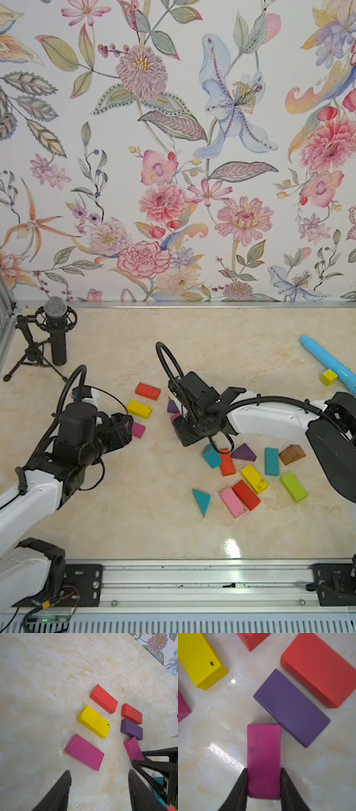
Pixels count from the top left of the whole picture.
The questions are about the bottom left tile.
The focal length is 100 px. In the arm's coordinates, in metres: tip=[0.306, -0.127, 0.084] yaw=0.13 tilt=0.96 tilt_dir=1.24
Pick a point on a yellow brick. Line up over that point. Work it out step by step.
Yellow brick: pixel (94, 721)
Spot straight below the gripper: (73, 769)
Error right in the image ≈ 0.025 m
Error up in the image ≈ 0.072 m
Image right, in the arm's axes = (cos(yaw), sin(yaw)) = (cos(0.13), sin(0.13)) = (0.992, 0.130)
Image up, in the arm's axes = (-sin(yaw), cos(yaw)) = (-0.130, 0.992)
Move = error right × image right + error up × image up = 0.025 × (0.992, 0.130) + 0.072 × (-0.130, 0.992) = (0.015, 0.075) m
New position = tip + move = (0.306, -0.127) + (0.015, 0.075) = (0.321, -0.052) m
Length of the move = √(0.015² + 0.075²) = 0.076 m
Lined up before moving (within 0.02 m)? 0.076 ≥ 0.02, so no
